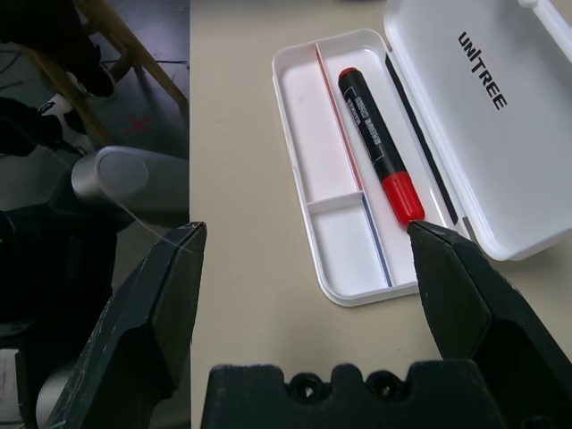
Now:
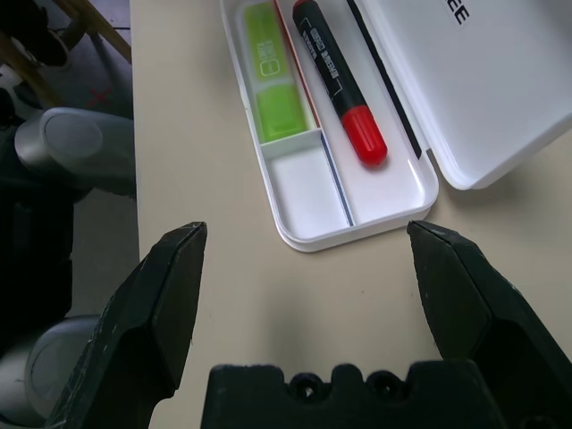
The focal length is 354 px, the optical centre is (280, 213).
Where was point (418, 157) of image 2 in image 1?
[454, 223]
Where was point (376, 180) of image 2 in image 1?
hidden
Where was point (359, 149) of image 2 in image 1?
[399, 213]
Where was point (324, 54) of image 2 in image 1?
[368, 121]
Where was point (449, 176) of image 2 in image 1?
[485, 245]
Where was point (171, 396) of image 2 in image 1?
on the gripper
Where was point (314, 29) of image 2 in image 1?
[358, 98]
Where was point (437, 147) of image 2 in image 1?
[473, 217]
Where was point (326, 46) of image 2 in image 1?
[370, 115]
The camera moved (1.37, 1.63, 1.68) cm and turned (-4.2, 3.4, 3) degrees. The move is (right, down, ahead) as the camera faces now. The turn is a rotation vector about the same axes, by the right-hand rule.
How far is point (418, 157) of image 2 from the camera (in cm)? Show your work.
Match in image 1: (454, 223)
Lens distortion: small
With the camera's turn undone = (454, 223) rotated by (4.2, -3.4, -3) degrees = (428, 189)
Parallax in y = 189 - 157 = 32 px
Pixels from centre = 189 - 213 = -24 px
Depth = (focal length * move down - pixels from centre * move ahead) / parallax = (354 * 1.63 - (-24) * 1.68) / 32 = (577.02 - (-40.32)) / 32 = 617.34 / 32 = 19.3 cm
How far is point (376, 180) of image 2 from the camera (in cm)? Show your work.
Match in image 1: hidden, so can't triangulate
Estimated depth: about 19.1 cm
